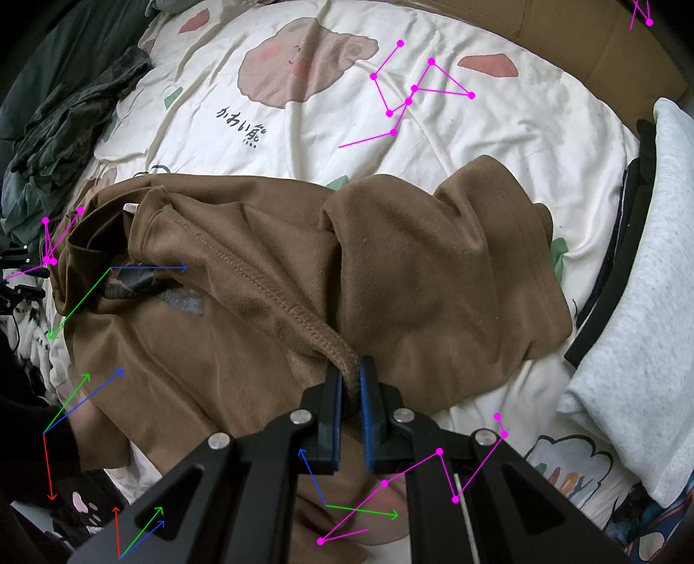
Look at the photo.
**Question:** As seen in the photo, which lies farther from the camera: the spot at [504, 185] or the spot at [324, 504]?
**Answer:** The spot at [324, 504]

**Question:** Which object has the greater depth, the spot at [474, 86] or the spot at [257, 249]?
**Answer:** The spot at [474, 86]

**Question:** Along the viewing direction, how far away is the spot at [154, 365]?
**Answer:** 19.9 centimetres

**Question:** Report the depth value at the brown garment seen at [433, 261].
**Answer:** 13.9 centimetres

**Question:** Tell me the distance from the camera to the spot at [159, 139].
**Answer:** 25.3 centimetres

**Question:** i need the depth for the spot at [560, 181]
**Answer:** 16.3 centimetres

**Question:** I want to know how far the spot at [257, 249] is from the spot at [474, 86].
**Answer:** 26.2 centimetres

